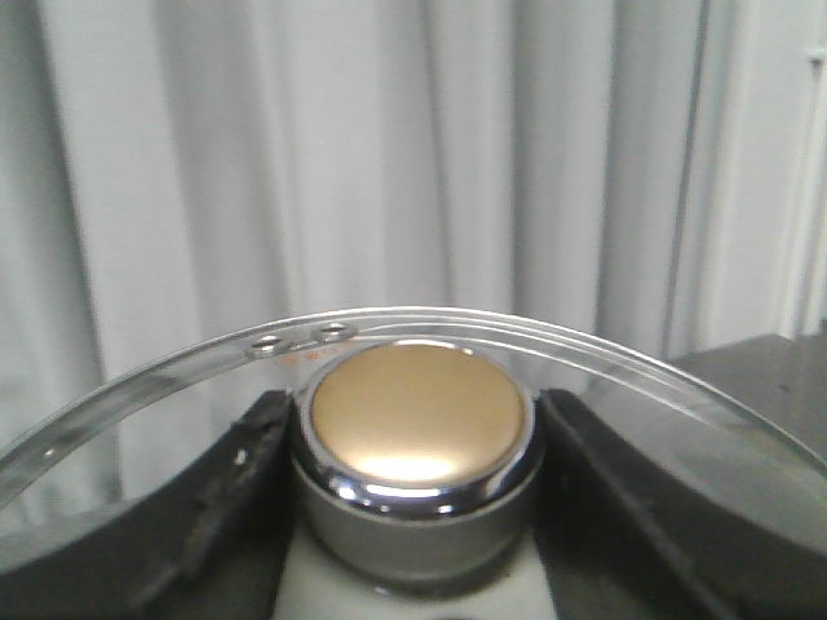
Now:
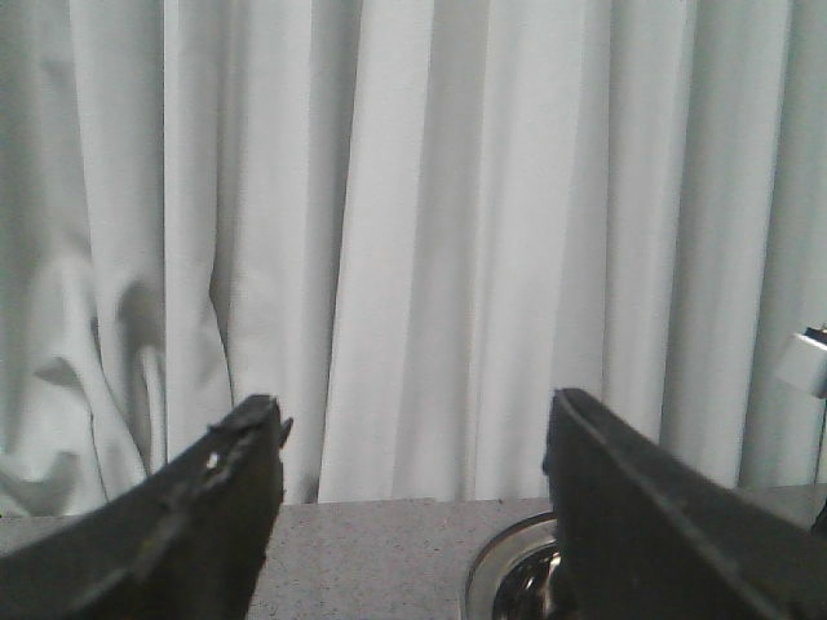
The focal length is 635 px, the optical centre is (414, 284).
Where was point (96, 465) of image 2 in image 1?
out of view
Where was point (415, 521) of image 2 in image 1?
hidden
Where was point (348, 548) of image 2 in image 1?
hidden
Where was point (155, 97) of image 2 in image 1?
out of view
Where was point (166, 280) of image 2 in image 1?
out of view
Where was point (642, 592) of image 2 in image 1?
on the gripper
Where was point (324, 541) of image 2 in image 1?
hidden
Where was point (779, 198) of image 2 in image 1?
[628, 67]
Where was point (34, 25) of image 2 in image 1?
out of view
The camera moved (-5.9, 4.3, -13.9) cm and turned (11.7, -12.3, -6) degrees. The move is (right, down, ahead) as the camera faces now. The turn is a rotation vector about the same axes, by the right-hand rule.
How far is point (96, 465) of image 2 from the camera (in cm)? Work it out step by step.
In image 1: out of view, so can't triangulate
Depth by eye ≈ 65.7 cm
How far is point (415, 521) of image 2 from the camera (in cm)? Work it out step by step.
In image 1: hidden, so can't triangulate
Depth by eye ≈ 67.5 cm
